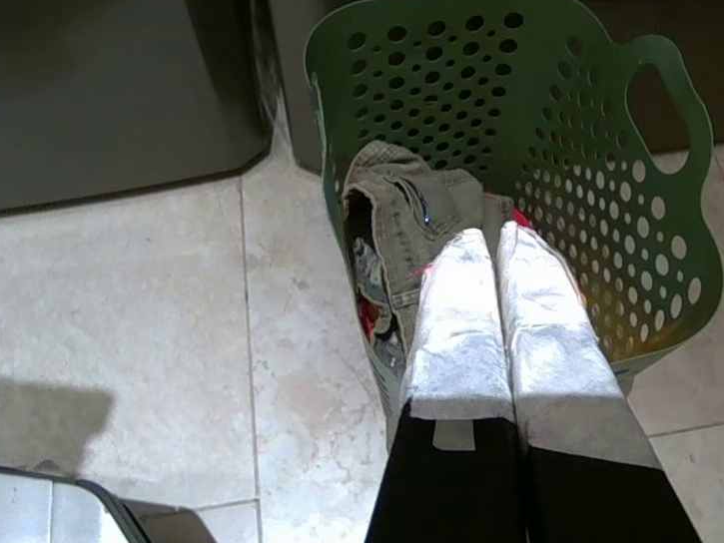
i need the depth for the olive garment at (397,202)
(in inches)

22.8 in

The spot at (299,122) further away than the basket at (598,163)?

yes

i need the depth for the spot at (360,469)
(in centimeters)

71.1 cm

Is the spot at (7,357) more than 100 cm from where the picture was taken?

no

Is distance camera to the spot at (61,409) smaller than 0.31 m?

no

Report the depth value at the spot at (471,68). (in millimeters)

683 mm

